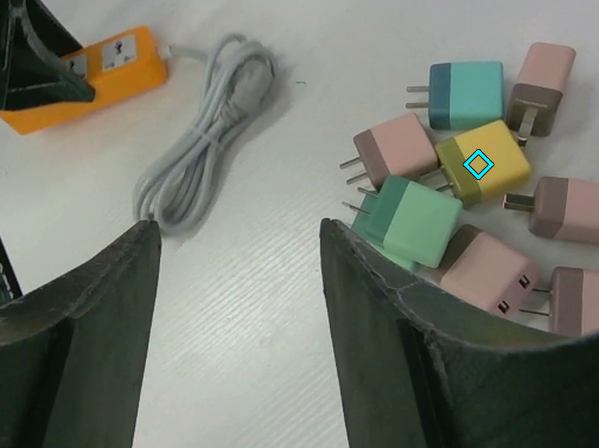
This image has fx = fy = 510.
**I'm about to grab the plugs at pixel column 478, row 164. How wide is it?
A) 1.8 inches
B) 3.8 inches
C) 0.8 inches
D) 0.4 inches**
A

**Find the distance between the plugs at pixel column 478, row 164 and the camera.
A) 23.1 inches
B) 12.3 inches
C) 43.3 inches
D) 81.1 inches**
B

